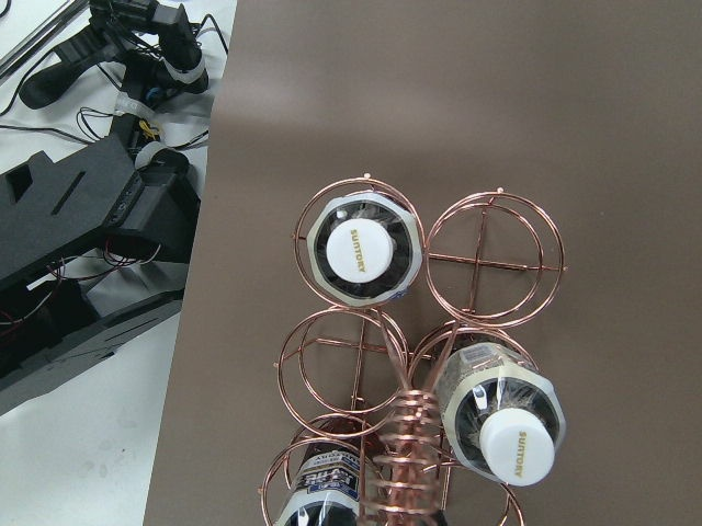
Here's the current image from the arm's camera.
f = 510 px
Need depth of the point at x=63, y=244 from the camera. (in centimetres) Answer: 42.6 cm from the camera.
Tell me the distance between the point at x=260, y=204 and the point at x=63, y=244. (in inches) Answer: Best guess: 6.6 in.
